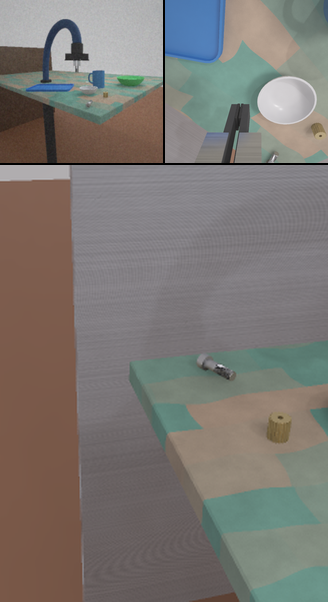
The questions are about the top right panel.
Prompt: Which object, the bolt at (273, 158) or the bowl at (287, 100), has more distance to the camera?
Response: bolt

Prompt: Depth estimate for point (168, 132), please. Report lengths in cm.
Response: 57.6

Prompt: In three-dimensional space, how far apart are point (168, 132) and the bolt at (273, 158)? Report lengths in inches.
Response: 18.0

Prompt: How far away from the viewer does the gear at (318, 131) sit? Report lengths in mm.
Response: 251

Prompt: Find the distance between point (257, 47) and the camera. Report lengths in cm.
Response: 21.5

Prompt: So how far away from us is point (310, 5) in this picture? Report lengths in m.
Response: 0.179

